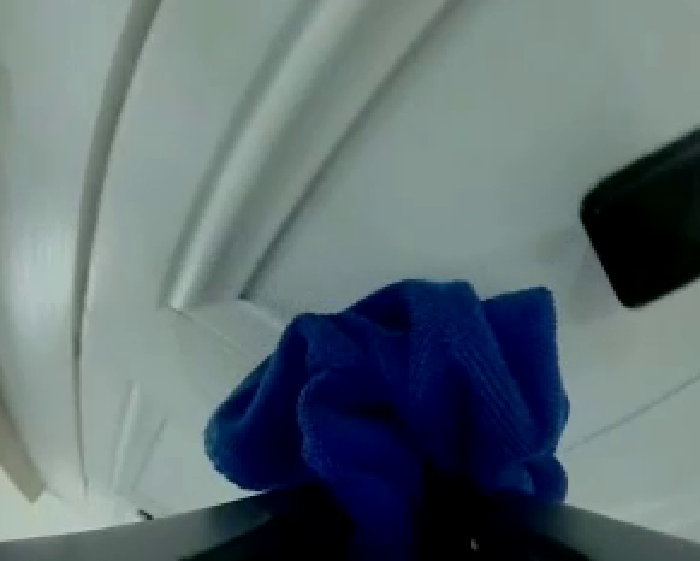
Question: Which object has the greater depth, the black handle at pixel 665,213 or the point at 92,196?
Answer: The point at 92,196.

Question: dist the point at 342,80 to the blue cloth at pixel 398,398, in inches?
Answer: 2.9 inches.

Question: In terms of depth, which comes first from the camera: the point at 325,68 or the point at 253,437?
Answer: The point at 325,68.

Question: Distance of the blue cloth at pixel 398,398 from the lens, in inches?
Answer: 3.4 inches.

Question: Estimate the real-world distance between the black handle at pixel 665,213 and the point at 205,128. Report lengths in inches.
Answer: 3.9 inches.

